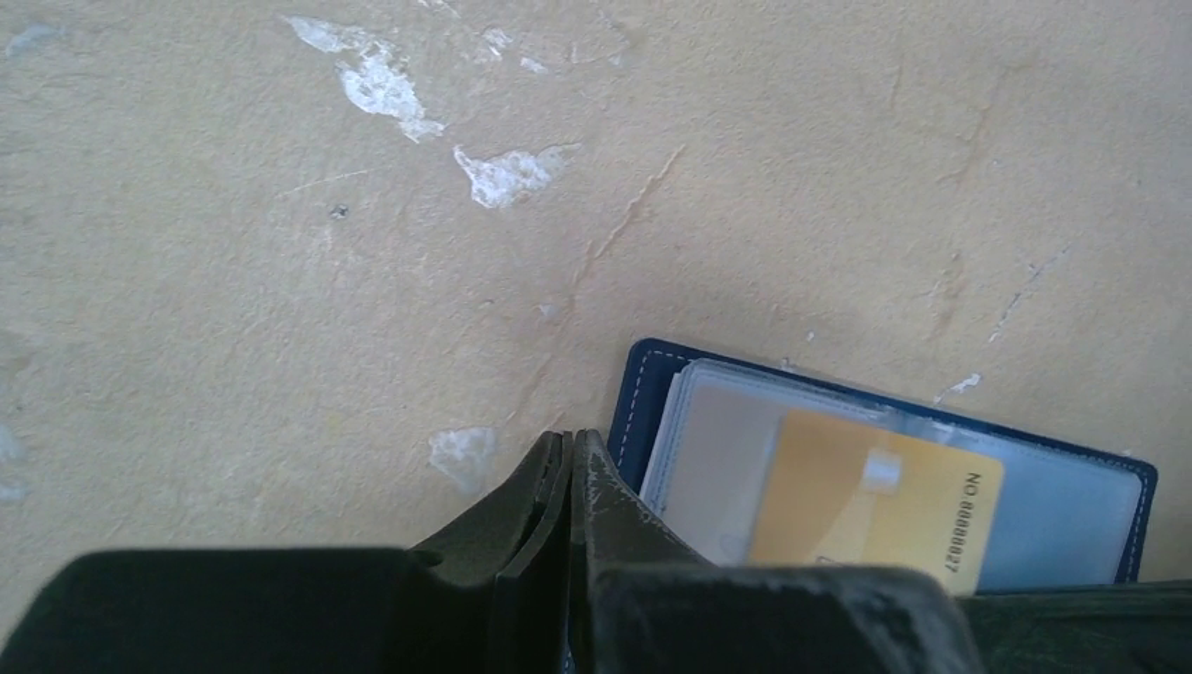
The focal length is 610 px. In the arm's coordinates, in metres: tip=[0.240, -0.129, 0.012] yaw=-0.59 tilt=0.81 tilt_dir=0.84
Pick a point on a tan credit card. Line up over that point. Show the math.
Tan credit card: at (879, 497)
Going straight down, the gripper lands at: (571, 440)
Gap right in the image ≈ 0.077 m
Gap up in the image ≈ -0.014 m
Image right, in the arm's axes = (cos(yaw), sin(yaw)) = (cos(-0.59), sin(-0.59)) = (0.831, -0.556)
Image up, in the arm's axes = (-sin(yaw), cos(yaw)) = (0.556, 0.831)
Move = gap right · image right + gap up · image up = 0.077 · (0.831, -0.556) + (-0.014) · (0.556, 0.831) = (0.056, -0.054) m
Goal = tip + move = (0.240, -0.129) + (0.056, -0.054) = (0.296, -0.183) m
Length of the move = √(0.056² + (-0.054)²) = 0.078 m
Lined up to begin with (within 0.02 m)? 0.078 ≥ 0.02, so no
